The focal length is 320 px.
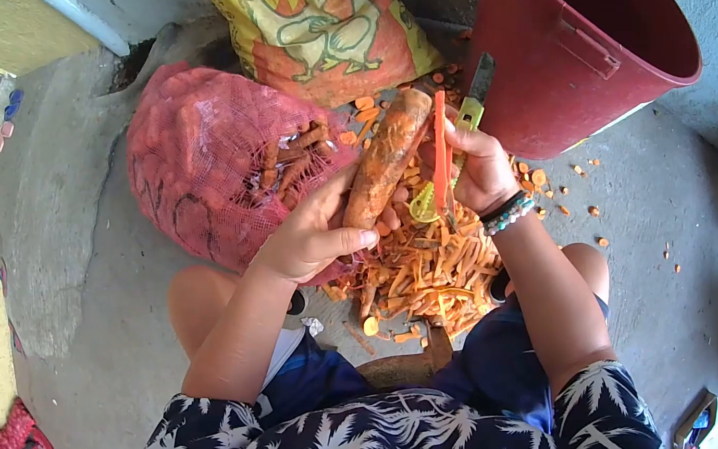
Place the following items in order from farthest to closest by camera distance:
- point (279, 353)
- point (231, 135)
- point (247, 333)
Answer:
1. point (231, 135)
2. point (279, 353)
3. point (247, 333)

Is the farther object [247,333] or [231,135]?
[231,135]

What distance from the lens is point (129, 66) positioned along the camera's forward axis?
44.81 inches

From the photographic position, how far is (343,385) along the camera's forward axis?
1.334 feet

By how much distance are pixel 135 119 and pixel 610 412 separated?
96.7cm

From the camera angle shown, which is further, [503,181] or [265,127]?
[265,127]

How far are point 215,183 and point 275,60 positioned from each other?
30.7cm

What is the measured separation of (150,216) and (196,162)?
0.715ft

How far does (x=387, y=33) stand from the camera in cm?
63.7

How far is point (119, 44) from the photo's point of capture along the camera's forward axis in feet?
3.19

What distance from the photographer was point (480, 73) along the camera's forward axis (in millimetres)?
271

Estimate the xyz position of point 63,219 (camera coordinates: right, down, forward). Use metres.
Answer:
(-1.261, -0.053, 0.933)

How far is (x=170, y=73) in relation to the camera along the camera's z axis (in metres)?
0.71

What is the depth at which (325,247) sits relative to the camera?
0.823 ft

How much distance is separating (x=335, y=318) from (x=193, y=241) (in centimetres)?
40.2

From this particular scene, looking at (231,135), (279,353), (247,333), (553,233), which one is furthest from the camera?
(553,233)

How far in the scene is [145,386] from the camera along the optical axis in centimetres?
86.9

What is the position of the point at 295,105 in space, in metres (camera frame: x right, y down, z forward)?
(-0.146, -0.283, 0.713)

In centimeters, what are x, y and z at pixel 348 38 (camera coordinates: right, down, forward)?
(-1.7, -39.9, 60.3)

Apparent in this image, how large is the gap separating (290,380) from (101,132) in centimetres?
129.3

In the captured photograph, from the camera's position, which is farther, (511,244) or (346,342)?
(346,342)

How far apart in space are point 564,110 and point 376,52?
419 mm

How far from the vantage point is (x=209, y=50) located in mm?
937
